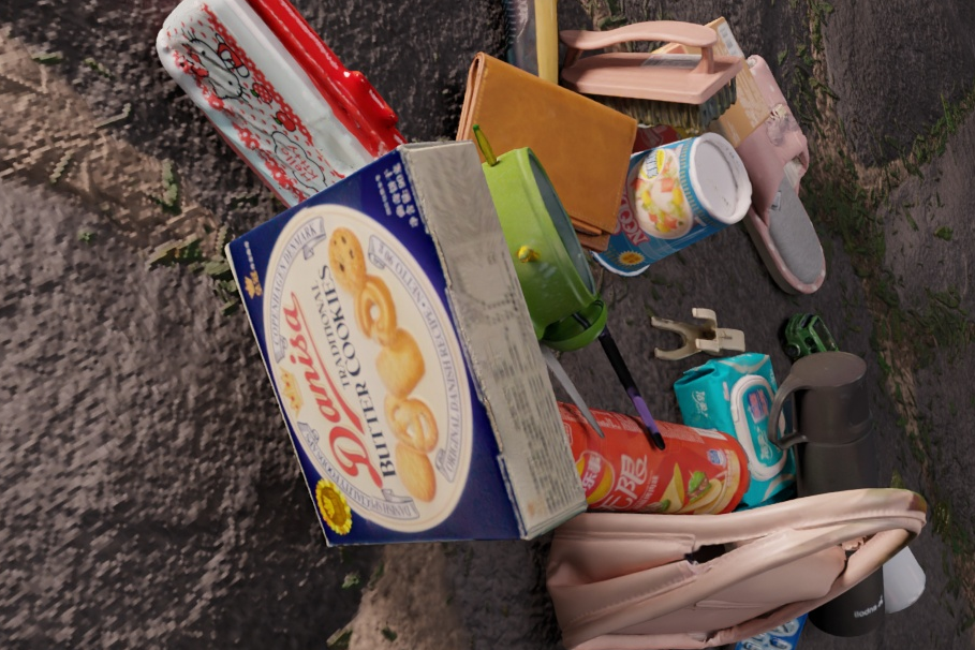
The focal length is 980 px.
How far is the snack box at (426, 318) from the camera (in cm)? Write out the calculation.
Edges: (400, 146), (528, 538)
True size across the view ≈ 20.9 cm
Apparent size = √((528 - 400)² + (538 - 146)²) = 412 px
Depth = focal length · true size / apparent size = 980 · 20.9 / 412 = 49.7 cm
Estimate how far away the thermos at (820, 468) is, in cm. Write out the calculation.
Edges: (811, 353), (844, 637)
True size across the view ≈ 23.6 cm
Apparent size = √((844 - 811)² + (637 - 353)²) = 286 px
Depth = focal length · true size / apparent size = 980 · 23.6 / 286 = 80.9 cm
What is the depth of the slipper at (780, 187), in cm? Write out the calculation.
Edges: (756, 55), (793, 293)
True size across the view ≈ 22.9 cm
Apparent size = √((793 - 756)² + (293 - 55)²) = 241 px
Depth = focal length · true size / apparent size = 980 · 22.9 / 241 = 93.1 cm
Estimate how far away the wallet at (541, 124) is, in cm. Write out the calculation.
Edges: (459, 115), (624, 188)
True size across the view ≈ 12.6 cm
Apparent size = √((624 - 459)² + (188 - 115)²) = 180 px
Depth = focal length · true size / apparent size = 980 · 12.6 / 180 = 68.6 cm
